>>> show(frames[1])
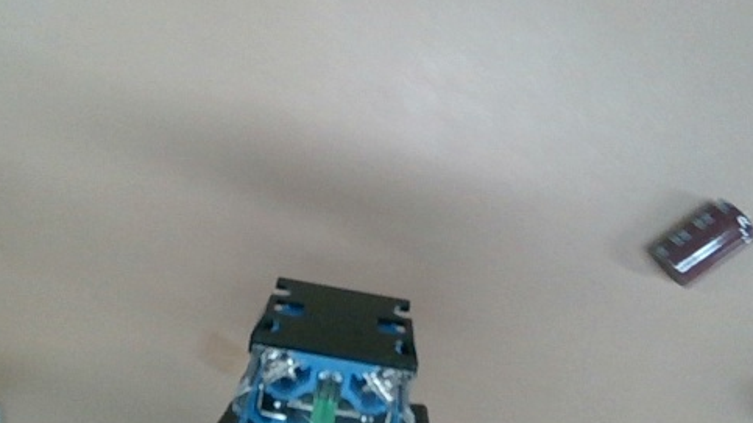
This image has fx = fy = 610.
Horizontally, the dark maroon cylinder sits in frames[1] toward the right.
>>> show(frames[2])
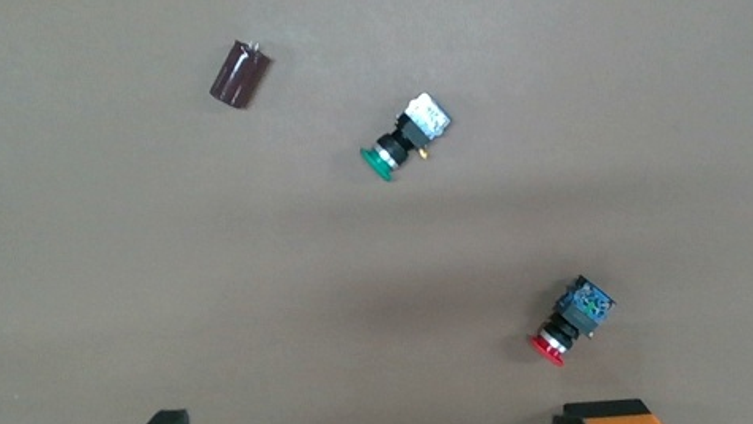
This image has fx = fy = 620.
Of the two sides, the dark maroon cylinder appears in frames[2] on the left.
